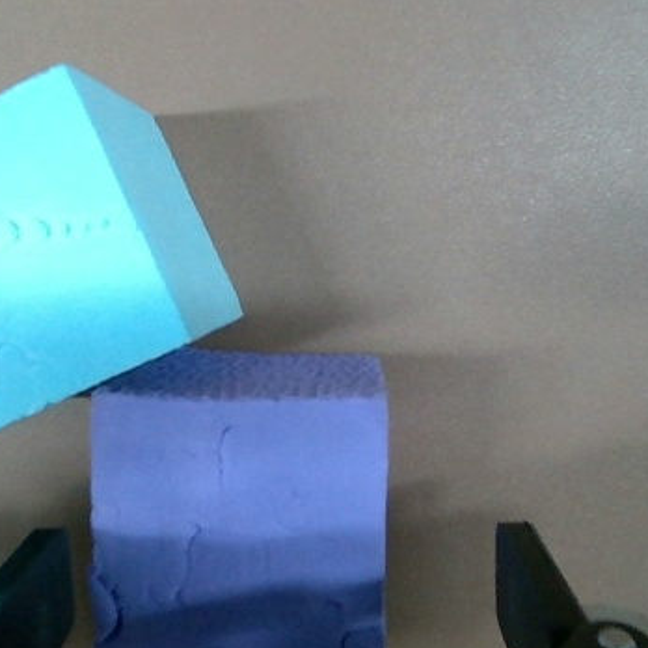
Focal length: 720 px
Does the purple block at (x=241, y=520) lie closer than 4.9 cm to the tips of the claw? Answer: yes
